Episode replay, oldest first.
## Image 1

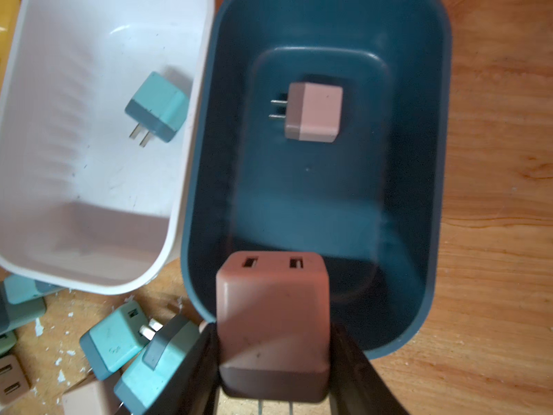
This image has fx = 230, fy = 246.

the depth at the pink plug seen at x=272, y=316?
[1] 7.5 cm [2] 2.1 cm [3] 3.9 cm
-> [1] 7.5 cm
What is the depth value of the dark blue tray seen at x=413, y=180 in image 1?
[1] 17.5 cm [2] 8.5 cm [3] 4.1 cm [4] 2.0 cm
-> [1] 17.5 cm
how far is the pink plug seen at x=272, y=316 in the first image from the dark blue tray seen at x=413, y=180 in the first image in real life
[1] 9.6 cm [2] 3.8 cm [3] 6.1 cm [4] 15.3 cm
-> [4] 15.3 cm
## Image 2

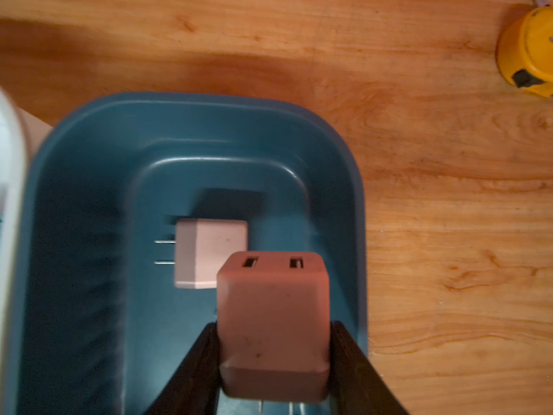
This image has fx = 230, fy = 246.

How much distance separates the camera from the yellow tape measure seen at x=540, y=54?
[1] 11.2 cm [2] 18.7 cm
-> [2] 18.7 cm
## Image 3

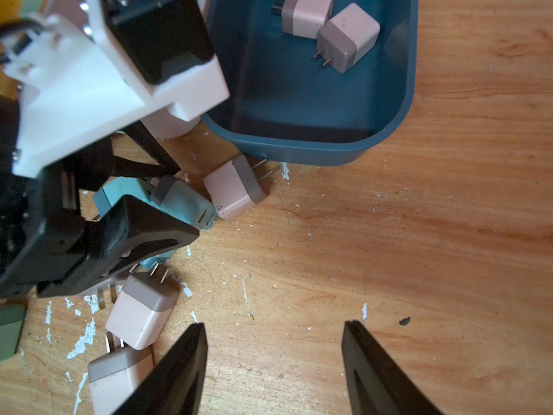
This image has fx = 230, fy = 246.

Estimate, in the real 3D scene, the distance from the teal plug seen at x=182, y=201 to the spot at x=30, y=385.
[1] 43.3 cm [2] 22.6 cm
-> [2] 22.6 cm
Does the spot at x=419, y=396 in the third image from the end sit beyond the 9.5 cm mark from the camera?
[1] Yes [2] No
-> [1] Yes
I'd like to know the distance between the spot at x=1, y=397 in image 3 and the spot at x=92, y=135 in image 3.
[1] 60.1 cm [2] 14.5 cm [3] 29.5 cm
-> [3] 29.5 cm
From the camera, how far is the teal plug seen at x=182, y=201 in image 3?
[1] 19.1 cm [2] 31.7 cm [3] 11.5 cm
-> [1] 19.1 cm
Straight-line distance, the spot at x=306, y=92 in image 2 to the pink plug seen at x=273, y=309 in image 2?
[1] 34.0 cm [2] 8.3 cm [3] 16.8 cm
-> [3] 16.8 cm
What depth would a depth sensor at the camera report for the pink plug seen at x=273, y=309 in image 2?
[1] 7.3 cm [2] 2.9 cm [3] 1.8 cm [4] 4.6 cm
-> [1] 7.3 cm
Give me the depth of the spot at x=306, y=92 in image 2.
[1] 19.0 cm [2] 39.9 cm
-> [1] 19.0 cm
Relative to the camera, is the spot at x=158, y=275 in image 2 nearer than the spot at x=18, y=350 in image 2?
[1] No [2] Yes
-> [1] No
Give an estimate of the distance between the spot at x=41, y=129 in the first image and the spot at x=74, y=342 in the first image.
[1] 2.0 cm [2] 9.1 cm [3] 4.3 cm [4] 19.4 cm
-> [4] 19.4 cm
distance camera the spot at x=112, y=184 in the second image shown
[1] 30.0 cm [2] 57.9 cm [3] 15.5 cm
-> [3] 15.5 cm
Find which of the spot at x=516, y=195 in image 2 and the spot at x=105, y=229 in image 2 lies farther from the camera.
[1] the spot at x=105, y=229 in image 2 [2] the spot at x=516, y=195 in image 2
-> [2] the spot at x=516, y=195 in image 2
